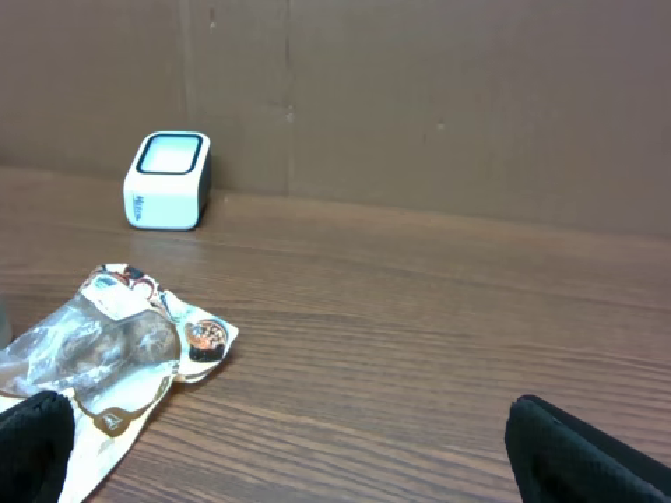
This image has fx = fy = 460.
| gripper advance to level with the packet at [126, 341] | 7.8 inches |
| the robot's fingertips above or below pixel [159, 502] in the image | above |
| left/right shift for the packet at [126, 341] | left 4.8 inches |
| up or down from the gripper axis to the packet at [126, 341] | down |
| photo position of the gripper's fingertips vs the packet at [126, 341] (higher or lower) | lower |
